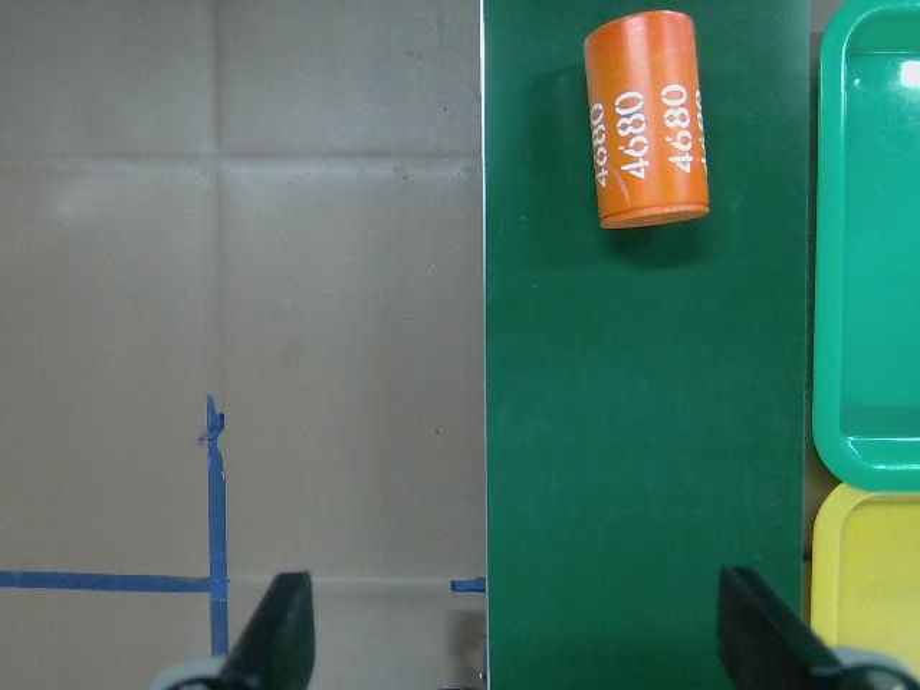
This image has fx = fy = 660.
<question>depth from camera for the orange cylinder seen at (x=640, y=56)
I need it in inches. Leave out the unit.</question>
<answer>10.6</answer>
<question>Gripper needs to face the orange cylinder seen at (x=640, y=56). What's the shift across and up/down in inches? Leave out the unit. Count right and down as positive.</question>
<answer>[+2.4, -6.5]</answer>
